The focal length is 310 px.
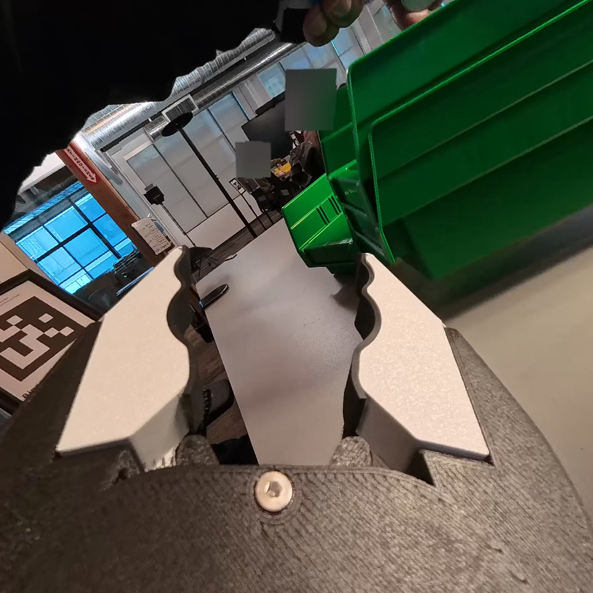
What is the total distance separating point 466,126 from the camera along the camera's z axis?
16.1cm

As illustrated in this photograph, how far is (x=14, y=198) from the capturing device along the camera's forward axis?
0.264 m

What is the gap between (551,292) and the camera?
19.6 cm

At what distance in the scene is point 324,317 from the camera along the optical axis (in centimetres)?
31.8

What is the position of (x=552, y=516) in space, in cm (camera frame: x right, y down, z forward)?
(4.2, 3.6, 5.8)

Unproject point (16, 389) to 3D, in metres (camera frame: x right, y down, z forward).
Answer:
(-0.516, 0.168, 0.544)

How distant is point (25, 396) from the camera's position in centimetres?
54.4

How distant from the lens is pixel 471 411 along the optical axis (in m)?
0.073

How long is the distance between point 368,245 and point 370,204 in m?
0.076

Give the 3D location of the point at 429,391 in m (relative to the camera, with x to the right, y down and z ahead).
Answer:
(0.030, 0.022, 0.076)

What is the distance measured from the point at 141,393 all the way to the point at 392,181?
160 mm

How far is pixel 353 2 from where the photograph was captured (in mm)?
164

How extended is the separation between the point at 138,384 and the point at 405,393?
6.1 centimetres

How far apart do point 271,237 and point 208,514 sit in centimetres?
75.5

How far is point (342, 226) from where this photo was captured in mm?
385

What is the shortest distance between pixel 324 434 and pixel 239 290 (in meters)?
0.394

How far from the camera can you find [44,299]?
667 millimetres

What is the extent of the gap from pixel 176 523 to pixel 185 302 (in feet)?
0.225
